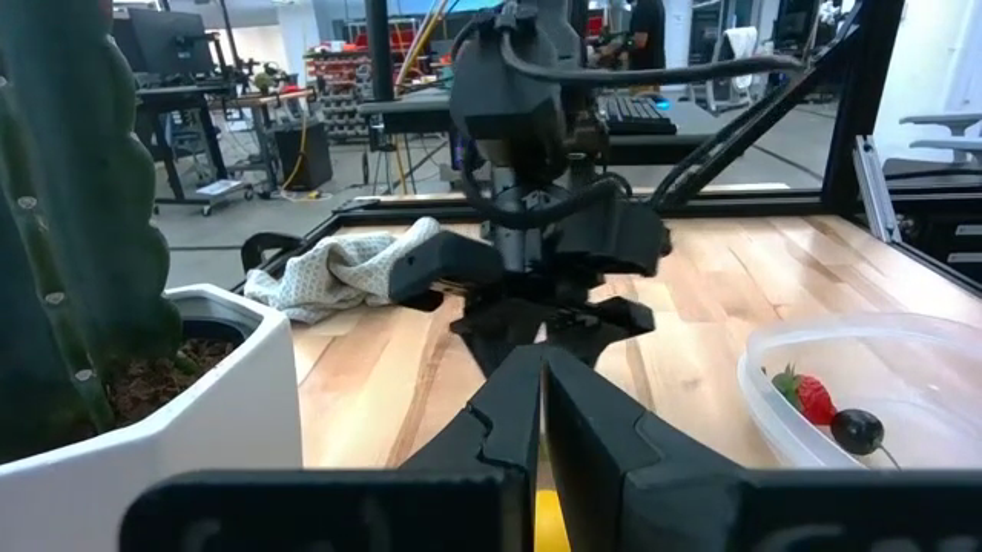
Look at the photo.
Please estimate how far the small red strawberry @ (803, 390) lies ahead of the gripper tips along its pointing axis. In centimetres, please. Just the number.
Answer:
19.6
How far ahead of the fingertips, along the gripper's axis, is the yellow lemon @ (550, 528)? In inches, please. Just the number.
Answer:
3.5
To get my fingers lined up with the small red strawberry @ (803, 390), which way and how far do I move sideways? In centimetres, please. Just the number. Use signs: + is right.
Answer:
20.0
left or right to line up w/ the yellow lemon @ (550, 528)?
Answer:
right
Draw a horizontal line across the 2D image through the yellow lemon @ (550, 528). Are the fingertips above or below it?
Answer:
above
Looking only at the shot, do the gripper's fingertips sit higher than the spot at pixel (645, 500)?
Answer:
yes
